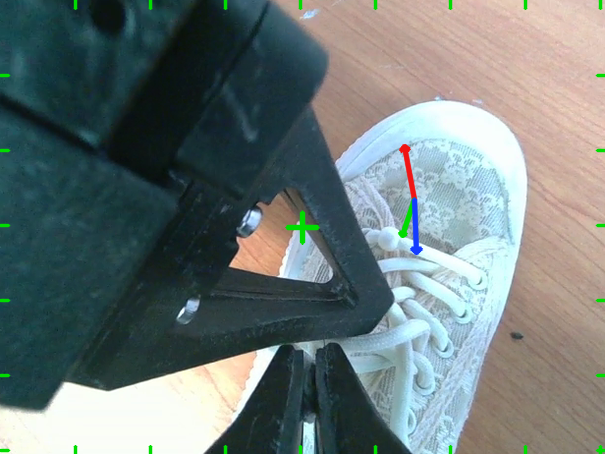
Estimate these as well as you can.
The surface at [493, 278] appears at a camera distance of 6.0 inches.
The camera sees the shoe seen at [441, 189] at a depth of 6.9 inches.
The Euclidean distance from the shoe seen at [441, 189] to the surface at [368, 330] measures 3.5 inches.
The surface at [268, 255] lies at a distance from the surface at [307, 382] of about 4.9 inches.
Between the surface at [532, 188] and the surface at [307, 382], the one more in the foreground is the surface at [307, 382].
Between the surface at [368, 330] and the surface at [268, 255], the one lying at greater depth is the surface at [268, 255].
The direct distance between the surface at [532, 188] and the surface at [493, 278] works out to 3.8 inches.
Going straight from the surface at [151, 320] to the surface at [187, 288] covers 0.3 inches.
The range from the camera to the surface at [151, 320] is 2.6 inches.
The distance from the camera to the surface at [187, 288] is 2.7 inches.
